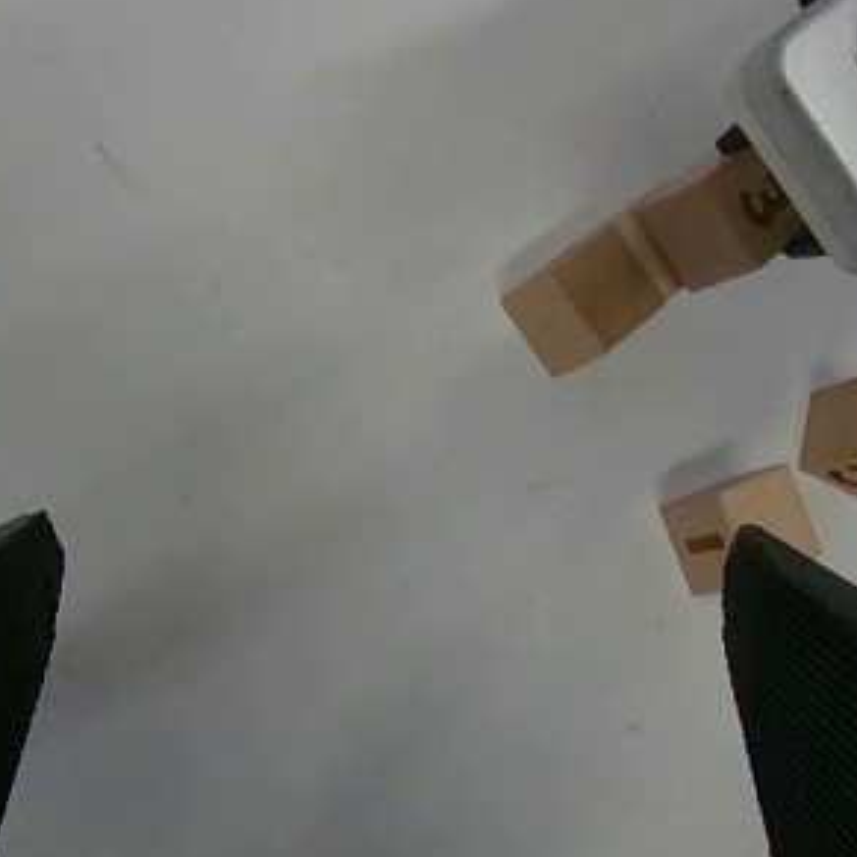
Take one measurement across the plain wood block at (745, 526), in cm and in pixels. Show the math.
True span ≈ 4.0 cm
Edges: (675, 553), (802, 506)
Span in pixels = sqrt((802 - 675)^2 + (553 - 506)^2) = 135 px
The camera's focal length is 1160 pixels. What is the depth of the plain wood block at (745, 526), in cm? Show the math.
Depth = focal length * true span / span in pixels = 1160 * 4.0 / 135 = 34.4 cm
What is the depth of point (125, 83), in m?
0.320
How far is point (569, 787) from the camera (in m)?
0.327
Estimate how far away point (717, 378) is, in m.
0.383
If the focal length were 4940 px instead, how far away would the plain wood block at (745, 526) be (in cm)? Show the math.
Depth = focal length * true span / span in pixels = 4940 * 4.0 / 135 = 146.4 cm
